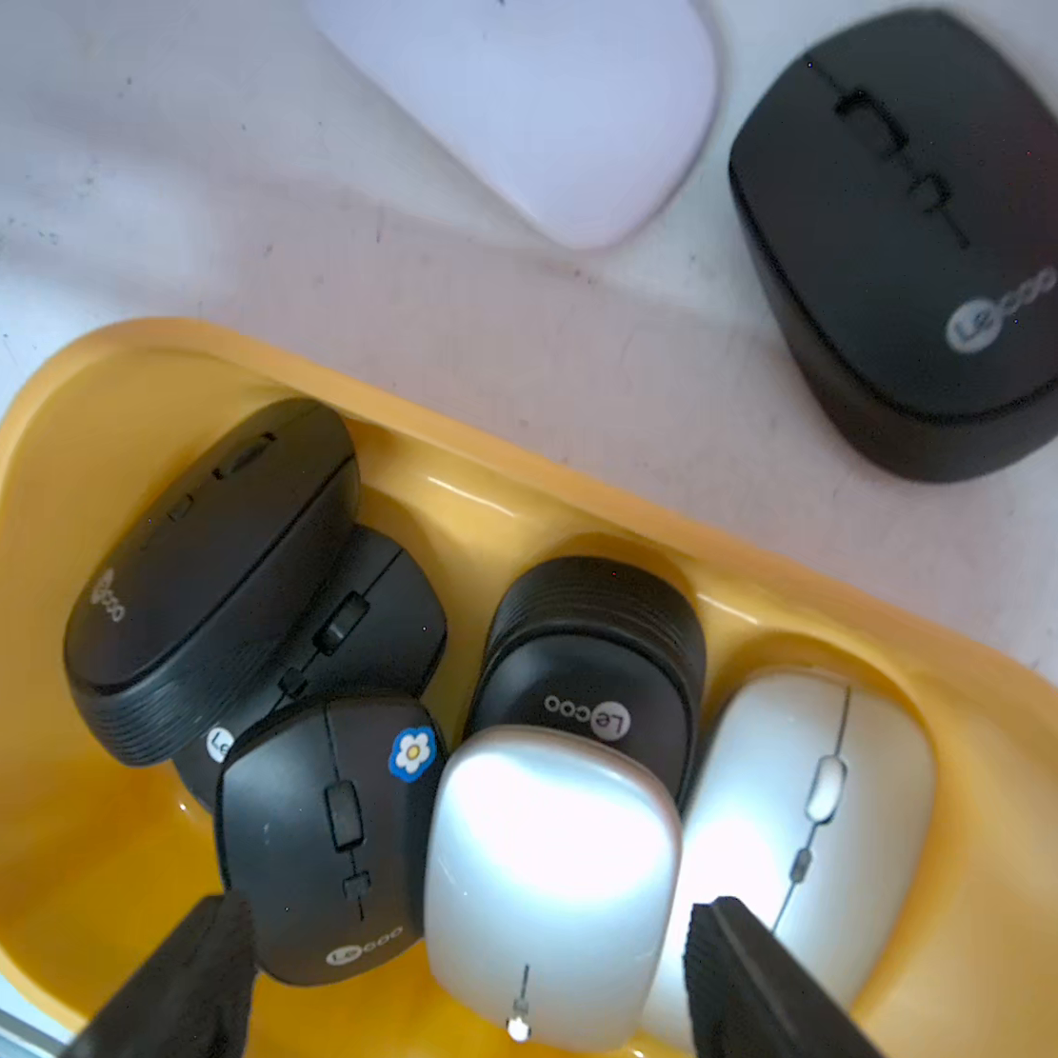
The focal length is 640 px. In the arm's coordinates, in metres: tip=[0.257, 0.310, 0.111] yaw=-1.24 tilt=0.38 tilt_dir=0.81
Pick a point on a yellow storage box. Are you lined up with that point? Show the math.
Yellow storage box: at (45, 791)
Spot straight below the gripper: (533, 775)
Offset right in the image ≈ -0.137 m
Offset up in the image ≈ -0.018 m
Image right, in the arm's axes = (cos(yaw), sin(yaw)) = (cos(-1.24), sin(-1.24)) = (0.325, -0.946)
Image up, in the arm's axes = (-sin(yaw), cos(yaw)) = (0.946, 0.325)
Move = offset right × image right + offset up × image up = -0.137 × (0.325, -0.946) + (-0.018) × (0.946, 0.325) = (-0.062, 0.124) m
Target = tip + move = (0.257, 0.310) + (-0.062, 0.124) = (0.195, 0.434) m
Length of the move = √((-0.062)² + 0.124²) = 0.139 m
Lined up (within 0.02 m)? 0.139 ≥ 0.02, so no
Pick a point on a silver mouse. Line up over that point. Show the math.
Silver mouse: at (548, 872)
Spot straight below the gripper: (533, 775)
Offset right in the image ≈ 0.004 m
Offset up in the image ≈ -0.022 m
Image right, in the arm's axes = (cos(yaw), sin(yaw)) = (cos(-1.24), sin(-1.24)) = (0.325, -0.946)
Image up, in the arm's axes = (-sin(yaw), cos(yaw)) = (0.946, 0.325)
Move = offset right × image right + offset up × image up = 0.004 × (0.325, -0.946) + (-0.022) × (0.946, 0.325) = (-0.020, -0.011) m
Target = tip + move = (0.257, 0.310) + (-0.020, -0.011) = (0.237, 0.299) m
Length of the move = √((-0.020)² + (-0.011)²) = 0.023 m
Already lined up (within 0.02 m)? 0.023 ≥ 0.02, so no
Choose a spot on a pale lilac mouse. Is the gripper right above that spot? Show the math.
Pale lilac mouse: at (540, 109)
Spot straight below the gripper: (533, 775)
Offset right in the image ≈ -0.004 m
Offset up in the image ≈ 0.154 m
Image right, in the arm's axes = (cos(yaw), sin(yaw)) = (cos(-1.24), sin(-1.24)) = (0.325, -0.946)
Image up, in the arm's axes = (-sin(yaw), cos(yaw)) = (0.946, 0.325)
Move = offset right × image right + offset up × image up = -0.004 × (0.325, -0.946) + 0.154 × (0.946, 0.325) = (0.144, 0.054) m
Target = tip + move = (0.257, 0.310) + (0.144, 0.054) = (0.401, 0.364) m
Length of the move = √(0.144² + 0.054²) = 0.154 m
Lined up (within 0.02 m)? 0.154 ≥ 0.02, so no
